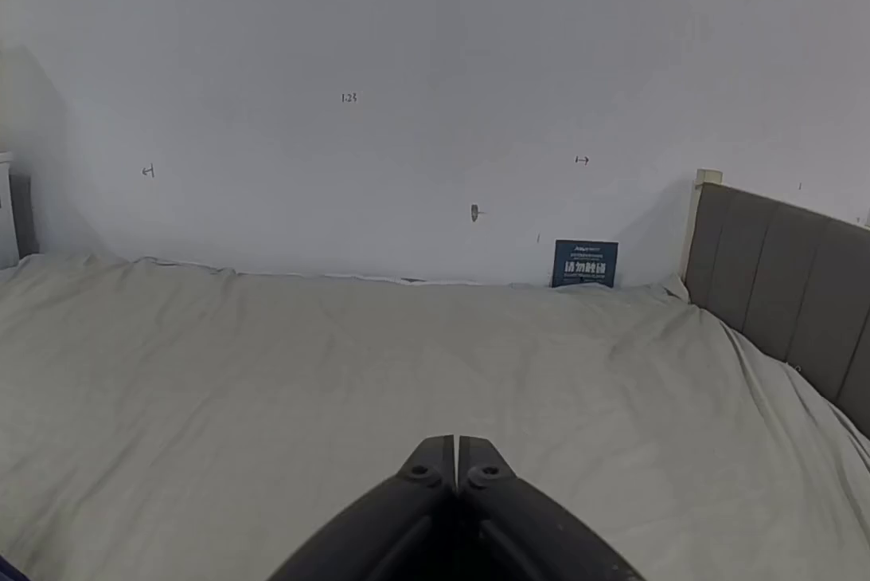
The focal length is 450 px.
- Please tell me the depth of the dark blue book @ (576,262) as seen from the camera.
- 1.199 meters
